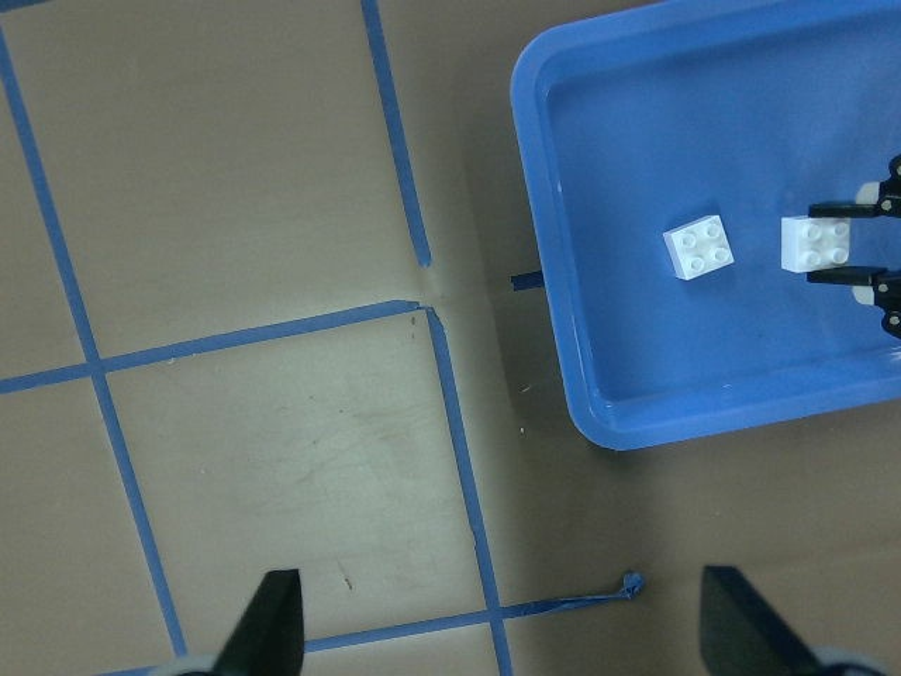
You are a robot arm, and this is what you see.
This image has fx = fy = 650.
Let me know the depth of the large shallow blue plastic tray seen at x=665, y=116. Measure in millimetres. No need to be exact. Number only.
416
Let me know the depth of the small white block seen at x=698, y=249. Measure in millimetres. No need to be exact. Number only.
412
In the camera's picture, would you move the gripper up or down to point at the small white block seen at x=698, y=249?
up
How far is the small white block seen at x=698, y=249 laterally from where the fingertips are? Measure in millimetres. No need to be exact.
140 to the right
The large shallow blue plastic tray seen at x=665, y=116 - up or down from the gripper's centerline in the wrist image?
up
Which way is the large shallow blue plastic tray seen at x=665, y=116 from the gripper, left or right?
right
